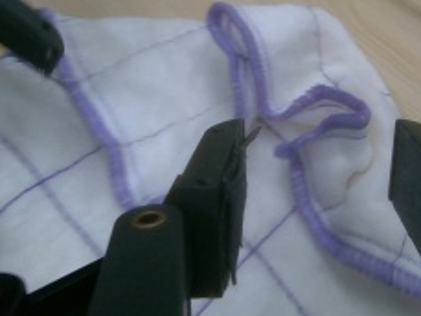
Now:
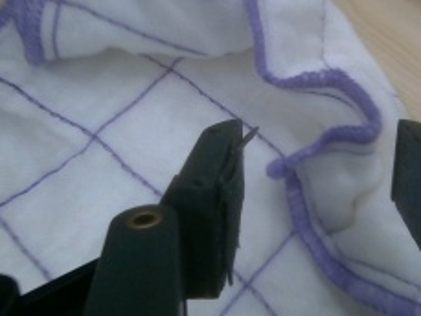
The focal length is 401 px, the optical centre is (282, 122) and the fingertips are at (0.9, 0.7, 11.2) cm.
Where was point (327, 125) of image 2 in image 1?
[326, 113]
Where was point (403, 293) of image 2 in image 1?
[384, 258]
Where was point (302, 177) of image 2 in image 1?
[304, 159]
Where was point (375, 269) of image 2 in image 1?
[362, 238]
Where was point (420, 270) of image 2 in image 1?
[399, 239]
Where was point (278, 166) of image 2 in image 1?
[284, 148]
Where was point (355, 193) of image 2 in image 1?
[349, 173]
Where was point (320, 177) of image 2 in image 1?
[320, 159]
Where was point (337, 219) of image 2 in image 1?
[332, 197]
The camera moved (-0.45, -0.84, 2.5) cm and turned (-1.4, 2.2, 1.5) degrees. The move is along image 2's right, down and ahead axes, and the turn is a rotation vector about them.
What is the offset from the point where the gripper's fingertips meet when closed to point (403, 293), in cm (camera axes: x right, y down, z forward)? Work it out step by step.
Same point in image 1: (384, 258)
Lens distortion: small
With the camera's turn undone = (384, 258) rotated by (1.4, -2.2, -1.5) degrees = (370, 244)
Shift in y = 244 - 293 = -49 px
Pixels from centre = 244 - 122 = 122 px
Depth = (focal length * move down - pixels from centre * move ahead) / shift = (401 * (-0.84) - 122 * 2.5) / (-49) = (-336.84 - 305) / (-49) = -641.84 / (-49) = 13.1 cm
Right of the camera = (x - centre x) * depth / focal length = (403 - 282) * 13.1 / 401 = 4.0 cm
Down from the camera = (y - centre y) * depth / focal length = (293 - 122) * 13.1 / 401 = 5.6 cm
Offset = (right, down, depth) - fingertips = (4.0, 5.6, 13.1) - (0.9, 0.7, 11.2) = (3.1, 4.9, 1.9) cm
Is that point where the fingertips would close? no
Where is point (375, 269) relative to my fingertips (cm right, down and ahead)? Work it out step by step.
Same point in image 1: (362, 238)
Lens distortion: small
With the camera's turn undone = (362, 238) rotated by (1.4, -2.2, -1.5) degrees = (348, 225)
Shift in y = 225 - 269 = -44 px
Pixels from centre = 225 - 122 = 103 px
Depth = (focal length * move down - pixels from centre * move ahead) / shift = (401 * (-0.84) - 103 * 2.5) / (-44) = (-336.84 - 257.5) / (-44) = -594.34 / (-44) = 13.5 cm
Right of the camera = (x - centre x) * depth / focal length = (375 - 282) * 13.5 / 401 = 3.1 cm
Down from the camera = (y - centre y) * depth / focal length = (269 - 122) * 13.5 / 401 = 4.9 cm
Offset = (right, down, depth) - fingertips = (3.1, 4.9, 13.5) - (0.9, 0.7, 11.2) = (2.2, 4.2, 2.3) cm
Is that point where the fingertips would close? no
